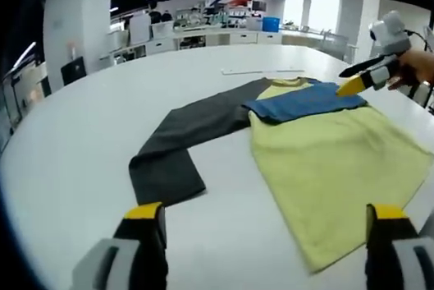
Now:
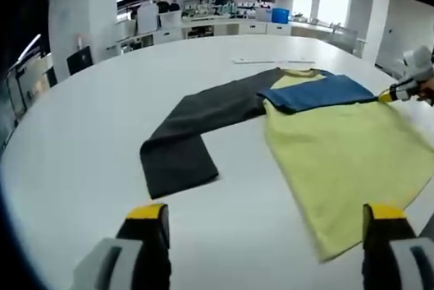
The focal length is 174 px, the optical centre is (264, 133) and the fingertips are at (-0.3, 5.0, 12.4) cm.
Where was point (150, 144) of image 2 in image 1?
[138, 159]
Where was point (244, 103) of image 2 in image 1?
[230, 115]
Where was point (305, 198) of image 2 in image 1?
[291, 211]
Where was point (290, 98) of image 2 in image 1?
[275, 108]
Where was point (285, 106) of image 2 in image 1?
[270, 117]
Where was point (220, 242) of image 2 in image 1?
[209, 256]
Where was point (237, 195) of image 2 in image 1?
[224, 209]
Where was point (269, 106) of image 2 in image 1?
[254, 117]
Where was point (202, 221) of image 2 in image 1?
[191, 235]
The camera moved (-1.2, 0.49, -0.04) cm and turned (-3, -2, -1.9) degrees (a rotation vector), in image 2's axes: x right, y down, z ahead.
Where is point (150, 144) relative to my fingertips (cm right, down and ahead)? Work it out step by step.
Same point in image 1: (138, 159)
Lens distortion: too large to triangulate
Depth ~ 20.8 cm
Right of the camera ~ -16.3 cm
Down from the camera ~ 1.5 cm
Offset = (right, down, depth) - fingertips = (-16.3, 1.5, 20.8) - (-0.3, 5.0, 12.4) = (-16.0, -3.5, 8.4) cm
Would the fingertips close on that exact spot? no
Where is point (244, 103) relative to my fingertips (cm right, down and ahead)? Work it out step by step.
Same point in image 1: (230, 115)
Lens distortion: small
Corrected for the turn = (230, 115) rotated by (3, 2, 1.9) degrees = (237, 105)
Parallax in x = 237 - 244 = -7 px, too small to triangulate
Depth ~ 30.8 cm
Right of the camera ~ -3.5 cm
Down from the camera ~ -5.5 cm
Offset = (right, down, depth) - fingertips = (-3.5, -5.5, 30.8) - (-0.3, 5.0, 12.4) = (-3.2, -10.5, 18.4) cm
Would the fingertips close on that exact spot? no
